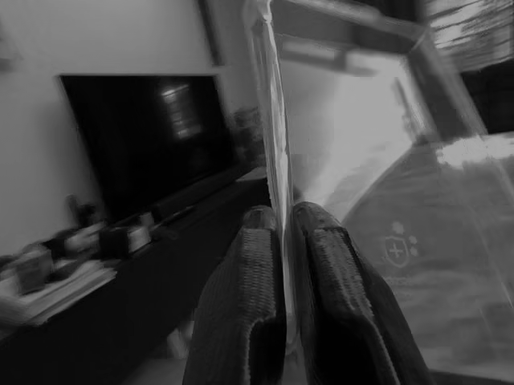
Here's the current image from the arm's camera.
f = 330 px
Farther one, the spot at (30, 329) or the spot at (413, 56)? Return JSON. {"result": "spot at (30, 329)"}
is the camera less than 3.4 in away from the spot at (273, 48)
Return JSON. {"result": false}
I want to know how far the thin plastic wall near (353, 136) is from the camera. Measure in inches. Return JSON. {"result_in": 6}
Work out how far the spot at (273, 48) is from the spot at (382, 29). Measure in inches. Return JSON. {"result_in": 3}
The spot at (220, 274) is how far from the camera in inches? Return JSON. {"result_in": 3}
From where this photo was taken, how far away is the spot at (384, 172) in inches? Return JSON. {"result_in": 6}
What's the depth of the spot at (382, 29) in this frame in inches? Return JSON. {"result_in": 6}
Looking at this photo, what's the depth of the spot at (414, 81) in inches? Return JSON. {"result_in": 6}
